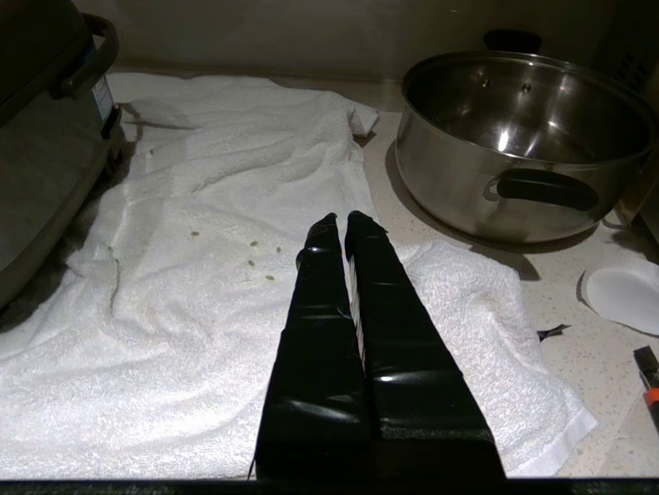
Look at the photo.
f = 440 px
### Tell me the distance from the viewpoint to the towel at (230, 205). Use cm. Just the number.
46.6

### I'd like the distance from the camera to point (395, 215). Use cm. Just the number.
48.3

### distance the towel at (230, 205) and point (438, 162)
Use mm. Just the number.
217

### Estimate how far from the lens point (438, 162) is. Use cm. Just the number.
42.0

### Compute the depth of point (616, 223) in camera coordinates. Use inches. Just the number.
19.3

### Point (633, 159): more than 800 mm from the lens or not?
no

